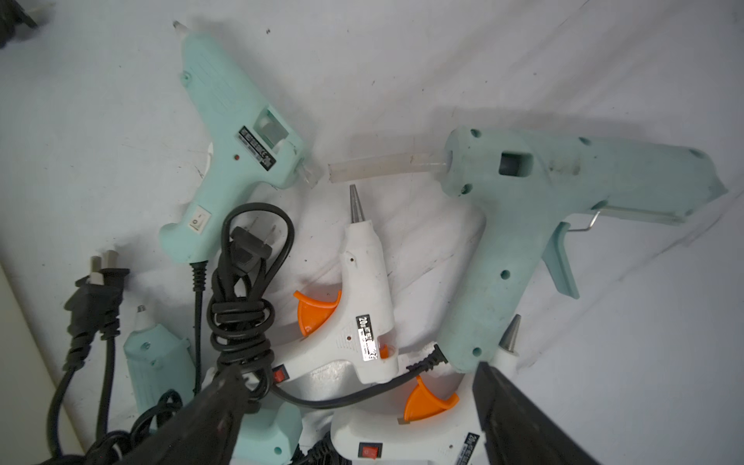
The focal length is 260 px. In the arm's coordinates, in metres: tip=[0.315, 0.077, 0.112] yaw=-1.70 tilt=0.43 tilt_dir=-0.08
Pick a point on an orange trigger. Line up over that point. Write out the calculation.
Orange trigger: at (314, 310)
Going straight down, the gripper lands at: (366, 311)
Offset right in the image ≈ -0.037 m
Offset up in the image ≈ -0.004 m
Image right, in the arm's axes = (cos(yaw), sin(yaw)) = (cos(-1.70), sin(-1.70)) = (-0.129, -0.992)
Image up, in the arm's axes = (-sin(yaw), cos(yaw)) = (0.992, -0.129)
Move = offset right × image right + offset up × image up = -0.037 × (-0.129, -0.992) + (-0.004) × (0.992, -0.129) = (0.001, 0.037) m
Goal = tip + move = (0.315, 0.077) + (0.001, 0.037) = (0.316, 0.114) m
Length of the move = √(0.001² + 0.037²) = 0.037 m
Lined up already (within 0.02 m)? 0.037 ≥ 0.02, so no
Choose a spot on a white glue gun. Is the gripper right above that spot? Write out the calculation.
White glue gun: at (438, 433)
Going straight down, the gripper lands at: (366, 311)
Offset right in the image ≈ 0.048 m
Offset up in the image ≈ -0.074 m
Image right, in the arm's axes = (cos(yaw), sin(yaw)) = (cos(-1.70), sin(-1.70)) = (-0.129, -0.992)
Image up, in the arm's axes = (-sin(yaw), cos(yaw)) = (0.992, -0.129)
Move = offset right × image right + offset up × image up = 0.048 × (-0.129, -0.992) + (-0.074) × (0.992, -0.129) = (-0.080, -0.038) m
Goal = tip + move = (0.315, 0.077) + (-0.080, -0.038) = (0.235, 0.039) m
Length of the move = √((-0.080)² + (-0.038)²) = 0.089 m
Lined up (within 0.02 m)? 0.089 ≥ 0.02, so no
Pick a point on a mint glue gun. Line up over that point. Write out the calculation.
Mint glue gun: at (533, 176)
Going straight down, the gripper lands at: (366, 311)
Offset right in the image ≈ 0.092 m
Offset up in the image ≈ 0.077 m
Image right, in the arm's axes = (cos(yaw), sin(yaw)) = (cos(-1.70), sin(-1.70)) = (-0.129, -0.992)
Image up, in the arm's axes = (-sin(yaw), cos(yaw)) = (0.992, -0.129)
Move = offset right × image right + offset up × image up = 0.092 × (-0.129, -0.992) + 0.077 × (0.992, -0.129) = (0.065, -0.101) m
Goal = tip + move = (0.315, 0.077) + (0.065, -0.101) = (0.380, -0.024) m
Length of the move = √(0.065² + (-0.101)²) = 0.120 m
Lined up already (within 0.02 m)? 0.120 ≥ 0.02, so no
